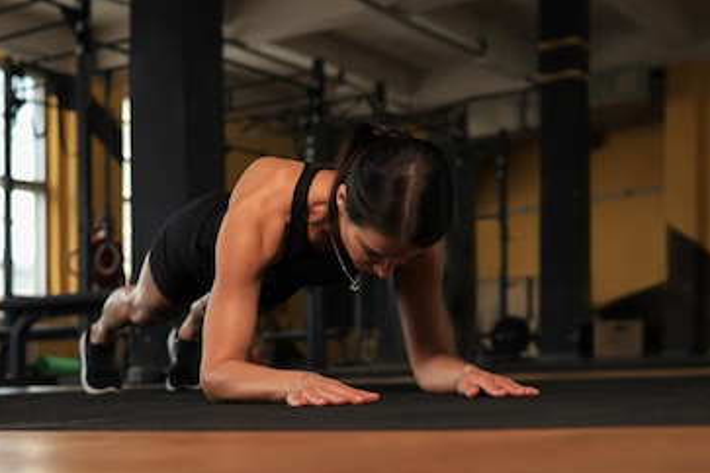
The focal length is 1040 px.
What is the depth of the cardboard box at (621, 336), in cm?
793.8
